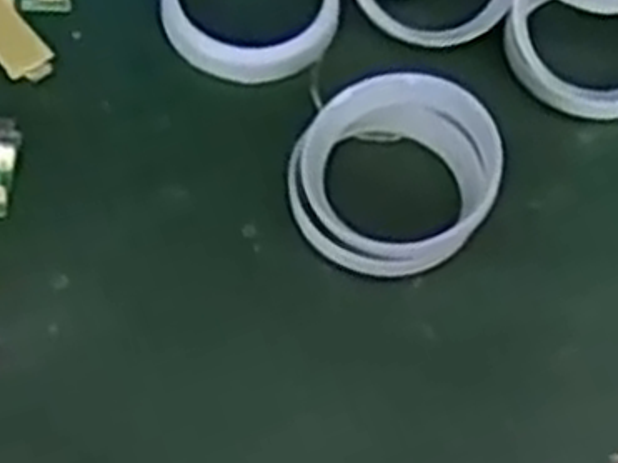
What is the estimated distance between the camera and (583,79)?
422 mm

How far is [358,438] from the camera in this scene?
353 mm

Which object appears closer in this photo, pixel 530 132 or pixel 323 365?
pixel 323 365

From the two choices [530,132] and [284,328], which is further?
[530,132]

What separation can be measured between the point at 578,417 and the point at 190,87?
16.4 cm

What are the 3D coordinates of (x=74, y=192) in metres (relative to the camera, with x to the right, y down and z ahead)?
(-0.072, -0.012, 0.387)

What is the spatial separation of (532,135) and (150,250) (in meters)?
0.130

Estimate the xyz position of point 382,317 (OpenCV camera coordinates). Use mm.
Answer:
(22, 26, 373)

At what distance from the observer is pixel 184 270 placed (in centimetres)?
37.8

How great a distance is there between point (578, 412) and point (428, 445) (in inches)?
1.83

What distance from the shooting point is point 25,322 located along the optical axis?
0.362 metres

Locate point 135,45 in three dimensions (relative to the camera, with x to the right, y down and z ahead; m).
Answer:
(-0.057, -0.062, 0.420)

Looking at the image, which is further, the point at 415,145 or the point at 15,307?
the point at 415,145

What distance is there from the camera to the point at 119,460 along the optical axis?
34.4 cm

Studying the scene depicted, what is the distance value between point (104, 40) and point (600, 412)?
20.0 centimetres

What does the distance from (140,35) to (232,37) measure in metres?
0.030

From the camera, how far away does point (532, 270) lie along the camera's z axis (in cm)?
38.5

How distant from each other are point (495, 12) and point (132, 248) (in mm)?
147

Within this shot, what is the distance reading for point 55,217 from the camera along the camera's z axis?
38.2 cm

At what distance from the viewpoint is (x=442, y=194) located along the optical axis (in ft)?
1.299

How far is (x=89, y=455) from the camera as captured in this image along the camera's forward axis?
0.344 meters
